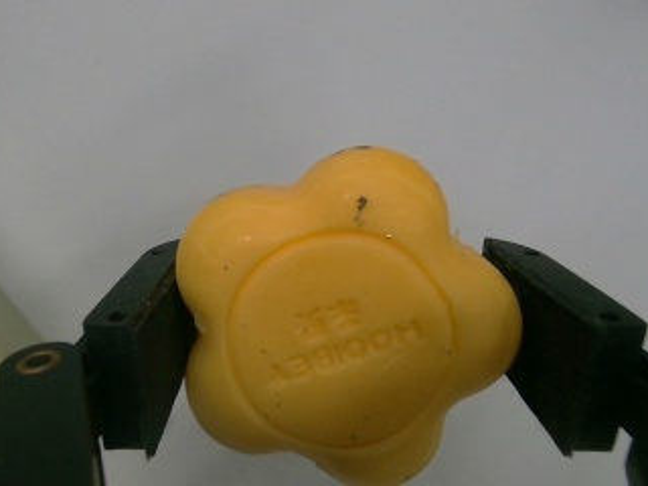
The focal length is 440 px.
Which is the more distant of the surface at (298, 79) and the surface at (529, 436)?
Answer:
the surface at (298, 79)
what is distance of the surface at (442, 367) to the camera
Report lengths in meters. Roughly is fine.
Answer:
0.07 meters
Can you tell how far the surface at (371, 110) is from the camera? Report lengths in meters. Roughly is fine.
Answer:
0.19 meters
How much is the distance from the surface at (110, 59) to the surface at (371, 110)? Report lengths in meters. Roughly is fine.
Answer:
0.12 meters
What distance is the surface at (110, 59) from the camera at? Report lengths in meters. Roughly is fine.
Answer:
0.20 meters
